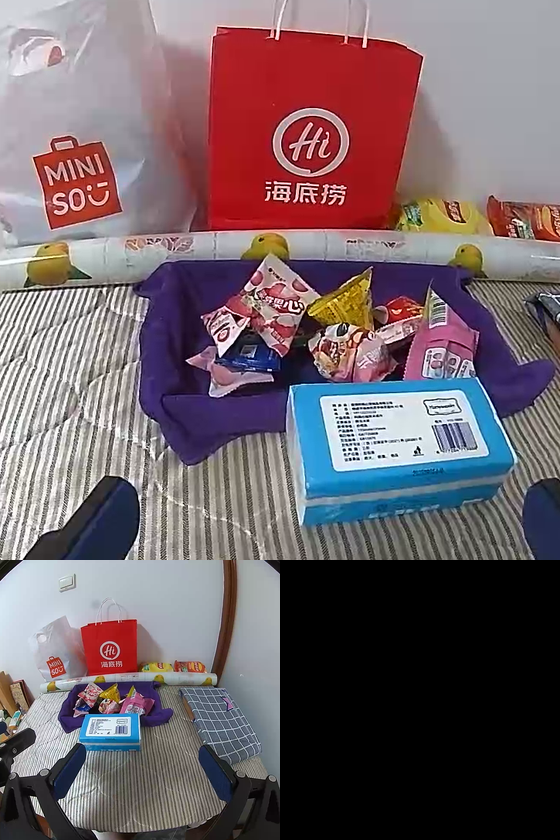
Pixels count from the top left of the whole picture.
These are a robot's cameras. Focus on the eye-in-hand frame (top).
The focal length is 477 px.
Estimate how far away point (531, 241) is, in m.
0.610
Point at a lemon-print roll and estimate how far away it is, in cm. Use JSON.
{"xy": [307, 250], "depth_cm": 51.9}
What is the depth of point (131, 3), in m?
0.332
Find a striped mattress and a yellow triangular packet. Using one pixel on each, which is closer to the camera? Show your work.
Striped mattress: pixel (46, 400), depth ≈ 37.0 cm
Yellow triangular packet: pixel (342, 299), depth ≈ 42.4 cm
Comparison: 37.0 < 42.4
Closer to the camera: striped mattress
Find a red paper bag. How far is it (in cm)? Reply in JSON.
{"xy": [310, 128], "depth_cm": 47.7}
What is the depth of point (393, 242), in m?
0.543
